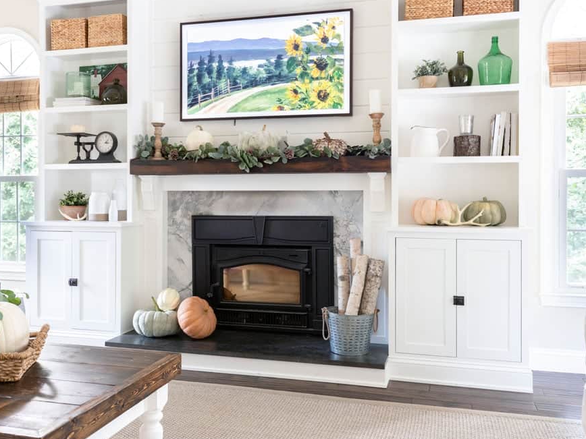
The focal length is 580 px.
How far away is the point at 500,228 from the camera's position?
346cm

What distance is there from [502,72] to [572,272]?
1.36 metres

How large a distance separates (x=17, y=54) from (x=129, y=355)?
3686 mm

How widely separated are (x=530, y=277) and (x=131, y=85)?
3010 millimetres

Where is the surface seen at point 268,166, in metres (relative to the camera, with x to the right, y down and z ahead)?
(-0.16, -0.35, 3.78)

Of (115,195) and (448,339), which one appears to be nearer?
(448,339)

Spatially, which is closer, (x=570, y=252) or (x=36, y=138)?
(x=570, y=252)

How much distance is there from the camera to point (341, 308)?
3677 millimetres

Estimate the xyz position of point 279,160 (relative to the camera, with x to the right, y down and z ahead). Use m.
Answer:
(-0.09, -0.39, 3.77)

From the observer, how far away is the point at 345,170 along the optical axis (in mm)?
3673

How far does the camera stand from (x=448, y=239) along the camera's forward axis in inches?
137

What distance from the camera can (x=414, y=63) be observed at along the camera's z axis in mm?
3882

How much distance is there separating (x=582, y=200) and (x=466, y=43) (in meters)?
1.26

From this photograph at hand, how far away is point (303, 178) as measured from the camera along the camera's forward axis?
3.99 metres

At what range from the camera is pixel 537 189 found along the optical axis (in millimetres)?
3782

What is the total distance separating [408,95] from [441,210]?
749 mm

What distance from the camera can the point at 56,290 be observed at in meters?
4.17

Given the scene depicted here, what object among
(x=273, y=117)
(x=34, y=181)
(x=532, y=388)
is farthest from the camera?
(x=34, y=181)

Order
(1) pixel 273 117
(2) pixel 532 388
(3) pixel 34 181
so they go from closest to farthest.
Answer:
(2) pixel 532 388 < (1) pixel 273 117 < (3) pixel 34 181

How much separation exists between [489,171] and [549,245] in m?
0.60

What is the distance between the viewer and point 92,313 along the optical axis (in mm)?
4112

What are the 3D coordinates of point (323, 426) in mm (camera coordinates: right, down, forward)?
(145, 990, 2828)
